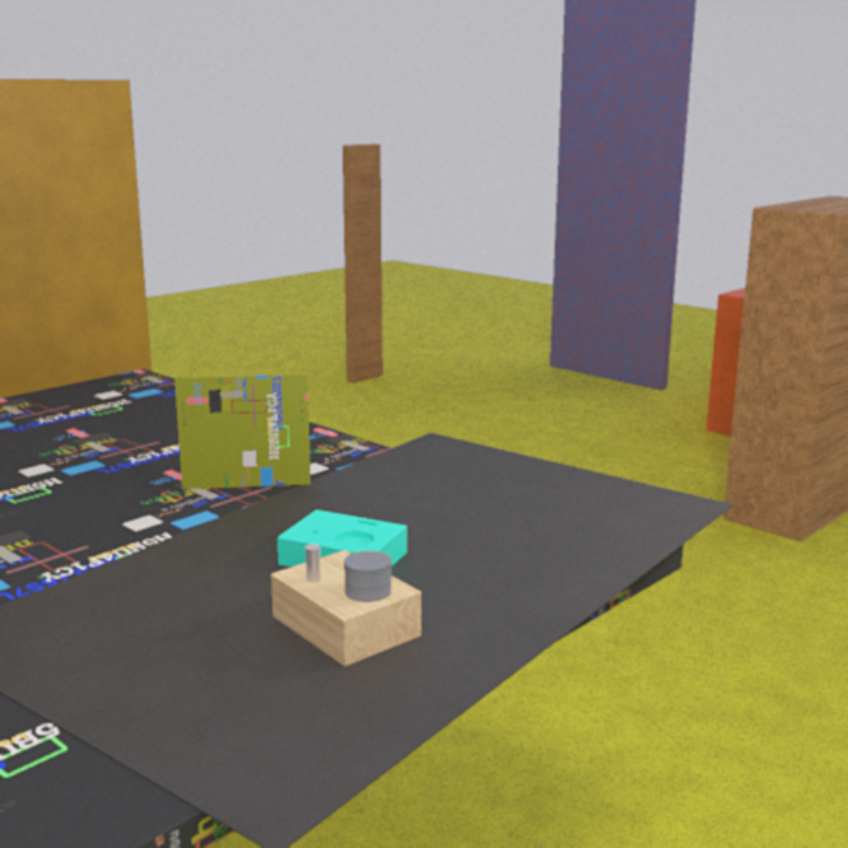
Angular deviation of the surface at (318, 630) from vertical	0°
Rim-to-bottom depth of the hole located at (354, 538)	5 millimetres
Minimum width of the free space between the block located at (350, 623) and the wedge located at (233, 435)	245 millimetres
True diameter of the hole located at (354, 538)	33 millimetres
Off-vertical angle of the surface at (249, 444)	0°
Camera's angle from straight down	73°
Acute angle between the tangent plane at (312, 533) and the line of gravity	90°
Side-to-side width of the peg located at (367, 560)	34 millimetres
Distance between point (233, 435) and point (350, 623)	370 millimetres
